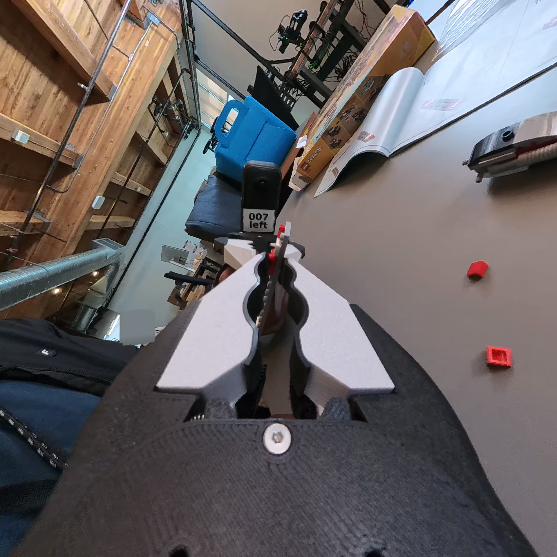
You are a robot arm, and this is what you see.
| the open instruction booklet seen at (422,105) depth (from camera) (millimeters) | 266 |
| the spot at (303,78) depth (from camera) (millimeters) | 2305 |
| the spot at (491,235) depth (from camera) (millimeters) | 138 |
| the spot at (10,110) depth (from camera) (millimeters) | 2693 |
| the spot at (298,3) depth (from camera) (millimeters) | 2642 |
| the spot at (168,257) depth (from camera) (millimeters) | 3962 |
